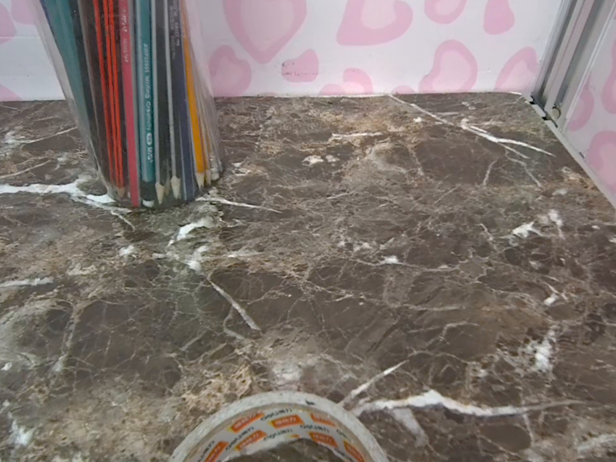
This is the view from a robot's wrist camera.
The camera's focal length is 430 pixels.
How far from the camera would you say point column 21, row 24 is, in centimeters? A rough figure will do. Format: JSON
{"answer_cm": 40}
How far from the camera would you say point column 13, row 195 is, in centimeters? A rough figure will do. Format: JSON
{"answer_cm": 31}
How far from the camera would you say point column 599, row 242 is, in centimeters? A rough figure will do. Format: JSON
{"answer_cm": 27}
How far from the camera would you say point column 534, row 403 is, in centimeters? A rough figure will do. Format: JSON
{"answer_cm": 19}
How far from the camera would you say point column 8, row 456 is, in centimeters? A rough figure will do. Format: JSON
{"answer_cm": 18}
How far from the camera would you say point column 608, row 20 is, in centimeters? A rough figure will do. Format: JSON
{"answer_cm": 38}
